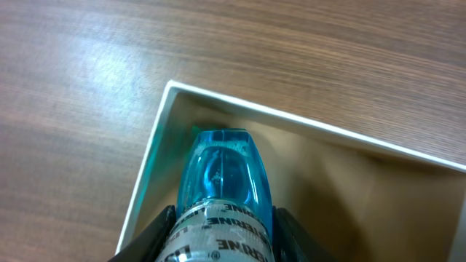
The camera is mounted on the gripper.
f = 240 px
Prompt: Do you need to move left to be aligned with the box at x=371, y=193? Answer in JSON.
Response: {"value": false}

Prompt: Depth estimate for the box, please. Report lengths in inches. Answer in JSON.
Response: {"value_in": 8.9}

